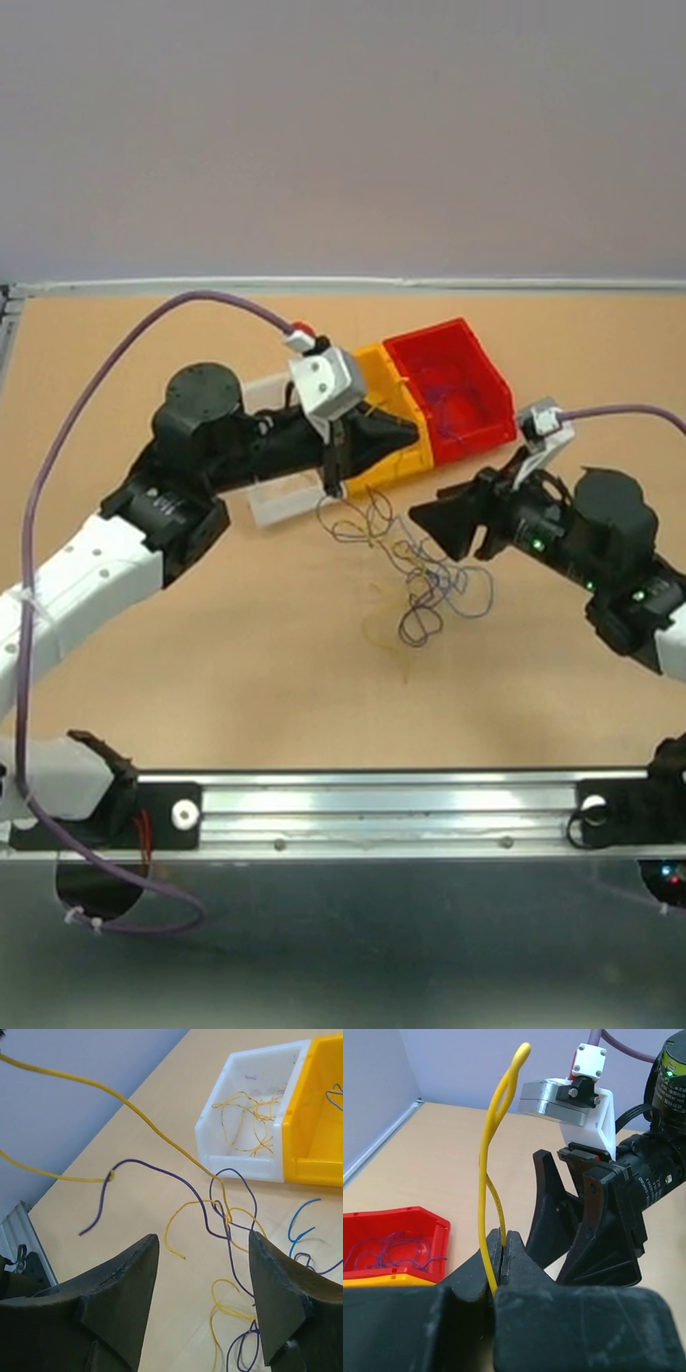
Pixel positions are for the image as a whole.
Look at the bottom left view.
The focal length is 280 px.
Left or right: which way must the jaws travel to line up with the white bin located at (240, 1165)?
My answer: right.
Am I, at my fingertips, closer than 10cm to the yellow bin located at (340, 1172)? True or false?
False
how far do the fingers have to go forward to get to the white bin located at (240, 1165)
About 18.4cm, forward only.
